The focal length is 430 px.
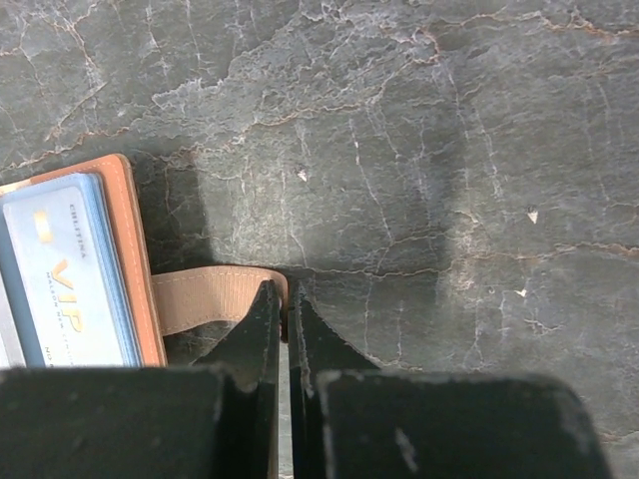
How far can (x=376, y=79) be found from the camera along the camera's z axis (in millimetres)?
136

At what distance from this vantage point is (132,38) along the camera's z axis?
149 mm

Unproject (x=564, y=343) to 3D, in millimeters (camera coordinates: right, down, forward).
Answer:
(76, 33, 139)

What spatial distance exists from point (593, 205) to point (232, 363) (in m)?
0.11

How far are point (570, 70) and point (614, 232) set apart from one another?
0.158ft

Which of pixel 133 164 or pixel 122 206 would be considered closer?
pixel 122 206

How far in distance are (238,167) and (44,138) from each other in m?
0.08

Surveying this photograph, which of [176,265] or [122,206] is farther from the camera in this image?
[176,265]

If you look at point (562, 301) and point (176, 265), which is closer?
point (562, 301)

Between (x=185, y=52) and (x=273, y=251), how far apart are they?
0.248 feet

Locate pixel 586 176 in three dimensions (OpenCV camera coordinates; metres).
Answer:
(0.077, -0.018, 0.129)

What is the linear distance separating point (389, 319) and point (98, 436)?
126 mm

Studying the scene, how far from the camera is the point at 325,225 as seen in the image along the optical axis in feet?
0.48

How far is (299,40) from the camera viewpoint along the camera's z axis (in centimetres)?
13.8

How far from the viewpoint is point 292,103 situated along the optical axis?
14.2 cm

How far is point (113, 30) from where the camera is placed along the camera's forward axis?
14.9 cm

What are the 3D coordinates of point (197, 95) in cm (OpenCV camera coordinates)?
(-4.3, -5.0, 14.8)

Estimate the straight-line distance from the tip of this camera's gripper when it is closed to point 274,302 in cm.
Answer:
3.0

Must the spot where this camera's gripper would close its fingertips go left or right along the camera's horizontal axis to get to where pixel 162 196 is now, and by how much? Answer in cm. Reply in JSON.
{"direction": "left", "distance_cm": 4.7}

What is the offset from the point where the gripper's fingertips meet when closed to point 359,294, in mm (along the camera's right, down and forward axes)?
(25, 2, 0)

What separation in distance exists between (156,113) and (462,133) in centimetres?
10.5

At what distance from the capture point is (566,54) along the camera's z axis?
125 millimetres

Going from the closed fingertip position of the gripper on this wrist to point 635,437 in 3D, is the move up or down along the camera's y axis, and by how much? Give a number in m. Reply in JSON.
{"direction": "down", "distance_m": 0.045}

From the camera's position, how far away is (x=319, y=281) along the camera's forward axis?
0.496 ft

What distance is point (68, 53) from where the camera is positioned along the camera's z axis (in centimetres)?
15.5
